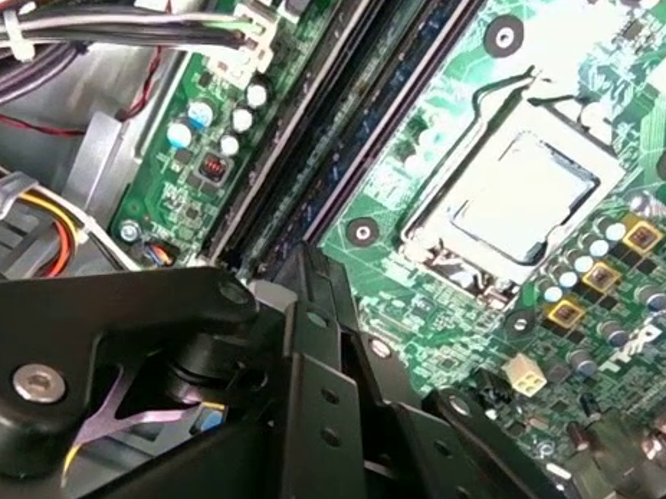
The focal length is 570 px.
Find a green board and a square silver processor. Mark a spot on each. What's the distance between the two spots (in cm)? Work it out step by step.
Green board: at (176, 206), depth: about 20.7 cm
Square silver processor: at (527, 173), depth: about 18.9 cm
Gap in the image plane: about 12.0 cm
Depth gap = 20.7 - 18.9 = 1.8 cm
Total distance = sqrt(gap in the image plane^2 + depth gap^2) = sqrt(12.0^2 + 1.8^2) = 12.1 cm
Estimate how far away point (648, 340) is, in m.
0.228
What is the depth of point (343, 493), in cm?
7.5
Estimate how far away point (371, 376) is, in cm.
11.9
